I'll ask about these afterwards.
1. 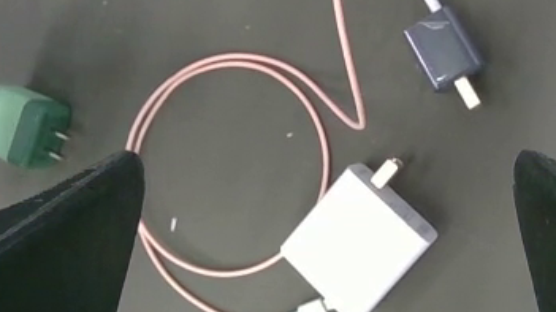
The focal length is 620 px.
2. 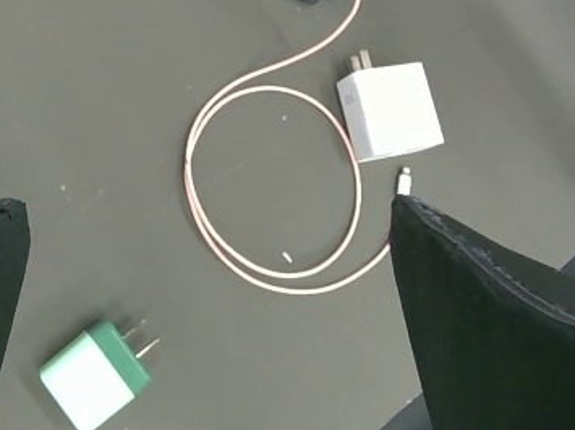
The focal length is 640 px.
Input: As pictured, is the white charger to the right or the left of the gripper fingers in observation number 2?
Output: right
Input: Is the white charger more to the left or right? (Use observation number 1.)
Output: right
